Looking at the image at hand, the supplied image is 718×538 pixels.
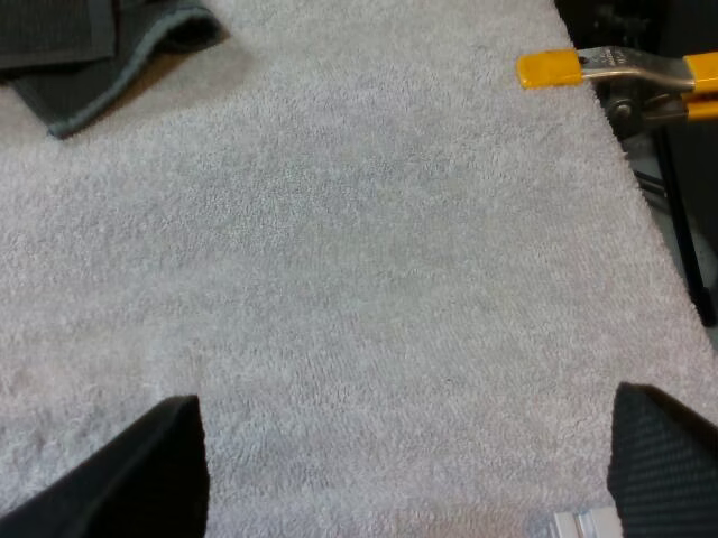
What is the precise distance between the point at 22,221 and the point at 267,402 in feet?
0.563

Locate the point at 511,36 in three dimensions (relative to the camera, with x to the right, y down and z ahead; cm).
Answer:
(8.1, -13.8, 38.9)

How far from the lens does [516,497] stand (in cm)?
25.3

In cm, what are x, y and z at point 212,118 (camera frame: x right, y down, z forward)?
(-8.5, -8.9, 37.7)

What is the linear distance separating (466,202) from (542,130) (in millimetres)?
60

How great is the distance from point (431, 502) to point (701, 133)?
65.6cm

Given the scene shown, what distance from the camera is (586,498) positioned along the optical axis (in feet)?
0.824

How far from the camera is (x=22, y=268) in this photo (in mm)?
334

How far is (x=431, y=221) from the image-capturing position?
32.5 centimetres

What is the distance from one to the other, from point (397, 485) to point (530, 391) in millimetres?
65

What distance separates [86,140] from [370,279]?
0.185 metres

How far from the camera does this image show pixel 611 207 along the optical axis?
32.0 cm

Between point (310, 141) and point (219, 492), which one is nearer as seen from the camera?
point (219, 492)

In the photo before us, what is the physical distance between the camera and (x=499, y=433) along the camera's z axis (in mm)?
267

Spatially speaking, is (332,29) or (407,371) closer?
(407,371)

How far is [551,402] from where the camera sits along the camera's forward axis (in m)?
0.272

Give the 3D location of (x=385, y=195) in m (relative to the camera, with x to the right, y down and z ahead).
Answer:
(0.009, -0.042, 0.337)

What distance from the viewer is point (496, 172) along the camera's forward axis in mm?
337

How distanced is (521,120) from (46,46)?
0.268 meters

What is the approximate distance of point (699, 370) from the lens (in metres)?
0.275
